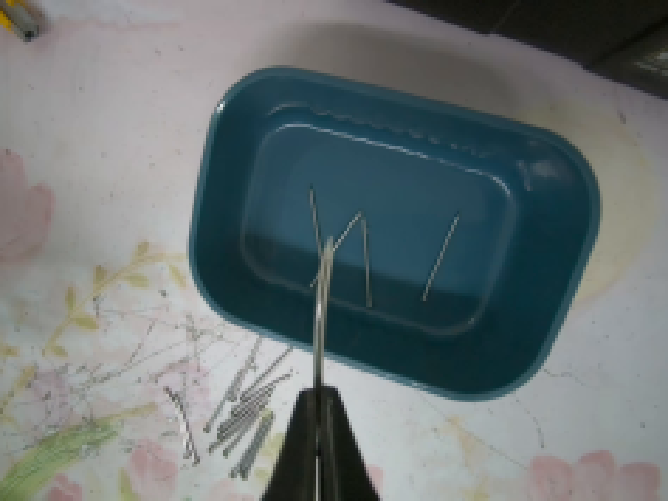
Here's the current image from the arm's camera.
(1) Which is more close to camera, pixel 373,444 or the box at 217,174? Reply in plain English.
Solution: Out of pixel 373,444 and the box at 217,174, closest to the camera is the box at 217,174.
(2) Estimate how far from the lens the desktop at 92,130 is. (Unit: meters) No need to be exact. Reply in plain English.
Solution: Relative to the camera, the desktop at 92,130 sits at a depth of 0.25 metres.
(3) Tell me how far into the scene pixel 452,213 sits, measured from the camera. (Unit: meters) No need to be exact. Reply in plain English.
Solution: From the viewpoint of this photo, pixel 452,213 is 0.24 metres away.
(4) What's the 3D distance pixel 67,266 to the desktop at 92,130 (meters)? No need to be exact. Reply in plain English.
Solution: The vector from pixel 67,266 to the desktop at 92,130 has a length of 0.13 metres.
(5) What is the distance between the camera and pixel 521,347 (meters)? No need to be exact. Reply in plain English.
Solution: The depth at pixel 521,347 is 0.20 metres.
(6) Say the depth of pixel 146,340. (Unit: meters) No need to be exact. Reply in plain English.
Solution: Pixel 146,340 sits 0.28 metres from the camera.
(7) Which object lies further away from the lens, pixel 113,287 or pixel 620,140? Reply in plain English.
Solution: Checking pixel 113,287 against pixel 620,140, the farther from the camera turns out to be pixel 113,287.
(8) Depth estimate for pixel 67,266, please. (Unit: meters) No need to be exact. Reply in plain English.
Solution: Relative to the camera, pixel 67,266 sits at a depth of 0.27 metres.
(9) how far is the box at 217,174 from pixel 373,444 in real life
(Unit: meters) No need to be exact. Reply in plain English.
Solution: A string stretched from pixel 373,444 to the box at 217,174 would measure 0.27 metres.
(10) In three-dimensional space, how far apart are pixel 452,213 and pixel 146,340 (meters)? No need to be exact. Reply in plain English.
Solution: The distance from pixel 452,213 to pixel 146,340 is 0.31 metres.
